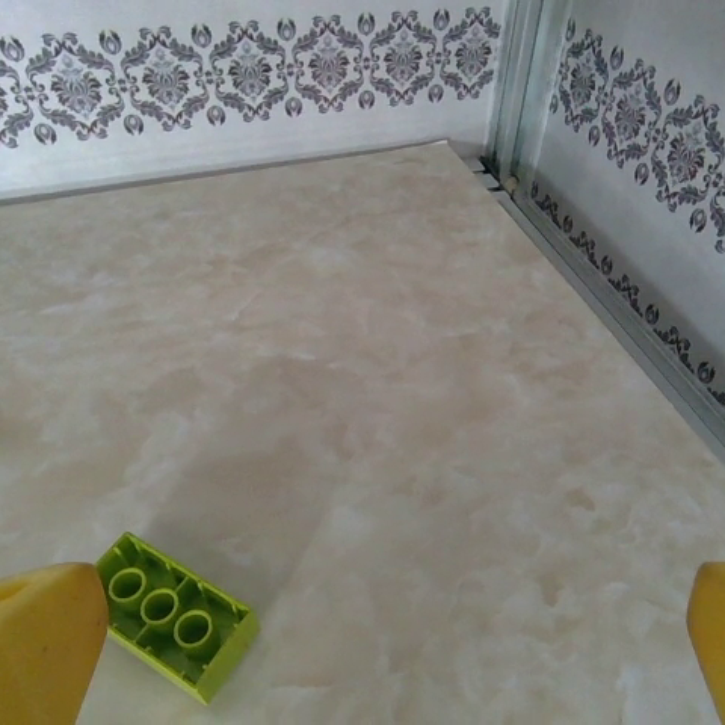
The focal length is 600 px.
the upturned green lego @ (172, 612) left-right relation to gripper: left
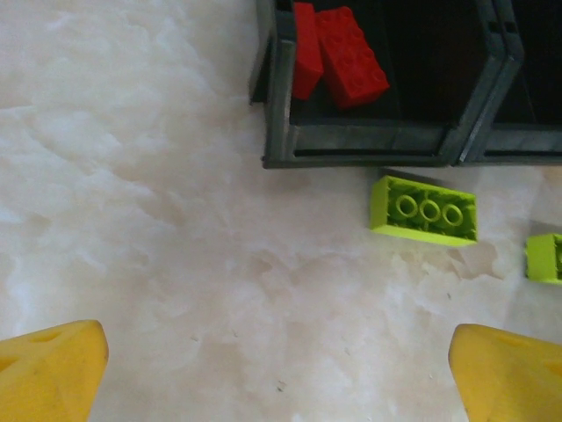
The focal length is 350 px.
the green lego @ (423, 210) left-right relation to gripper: right
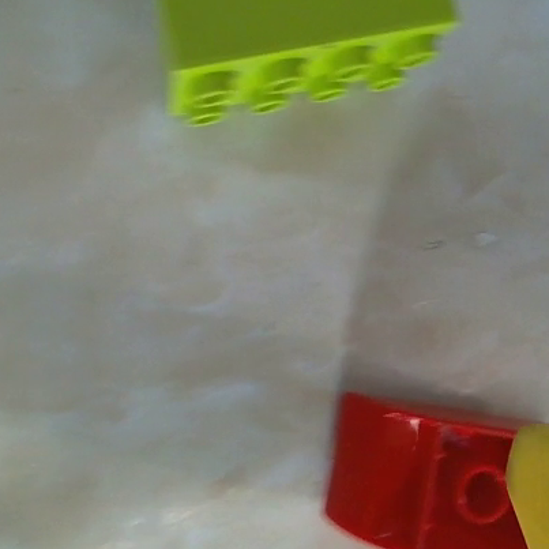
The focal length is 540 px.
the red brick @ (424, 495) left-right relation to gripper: right
